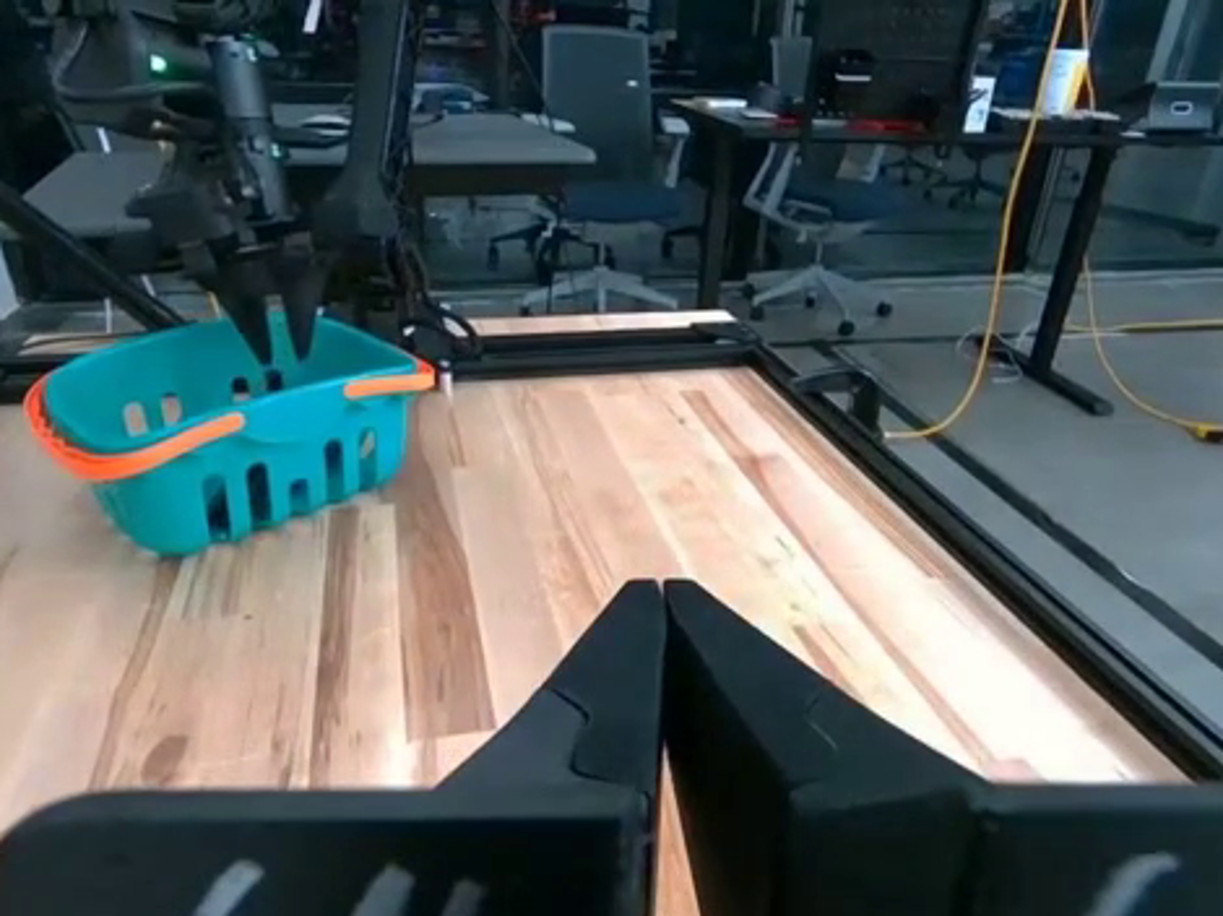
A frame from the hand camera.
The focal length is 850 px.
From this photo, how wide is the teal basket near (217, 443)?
214 millimeters
